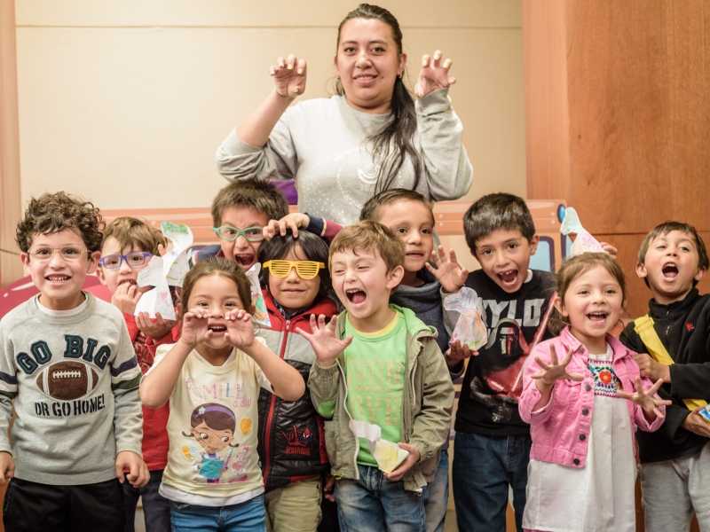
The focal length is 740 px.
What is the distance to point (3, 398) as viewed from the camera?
2162mm

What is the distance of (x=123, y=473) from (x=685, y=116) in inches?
129

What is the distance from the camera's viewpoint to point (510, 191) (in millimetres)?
6012

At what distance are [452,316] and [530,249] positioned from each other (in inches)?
16.4

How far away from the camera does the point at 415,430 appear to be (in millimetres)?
2322

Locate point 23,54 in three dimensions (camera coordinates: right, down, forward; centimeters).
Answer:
(-253, -161, 563)

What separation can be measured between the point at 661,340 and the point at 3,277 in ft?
9.53

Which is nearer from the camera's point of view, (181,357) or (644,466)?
(181,357)

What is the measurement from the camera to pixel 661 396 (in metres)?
2.56

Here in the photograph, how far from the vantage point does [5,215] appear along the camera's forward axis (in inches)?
146

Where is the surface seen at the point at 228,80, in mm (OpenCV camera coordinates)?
(-993, -1460, 5797)

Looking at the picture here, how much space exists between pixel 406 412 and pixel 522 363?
0.51m

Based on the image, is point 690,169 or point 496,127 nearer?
point 690,169

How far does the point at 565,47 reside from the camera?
3912mm

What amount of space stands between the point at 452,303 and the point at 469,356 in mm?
218

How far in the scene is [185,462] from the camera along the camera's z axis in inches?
87.7

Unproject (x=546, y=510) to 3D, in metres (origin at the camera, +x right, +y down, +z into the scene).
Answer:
(0.61, 0.78, 2.37)

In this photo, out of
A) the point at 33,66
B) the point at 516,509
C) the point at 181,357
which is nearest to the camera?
the point at 181,357

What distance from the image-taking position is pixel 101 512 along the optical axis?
2.21 meters

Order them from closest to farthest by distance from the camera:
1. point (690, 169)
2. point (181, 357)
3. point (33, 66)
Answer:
point (181, 357) < point (690, 169) < point (33, 66)

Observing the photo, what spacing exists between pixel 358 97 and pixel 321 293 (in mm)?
758

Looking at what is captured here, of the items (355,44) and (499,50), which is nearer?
(355,44)

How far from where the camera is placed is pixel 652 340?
2709 mm
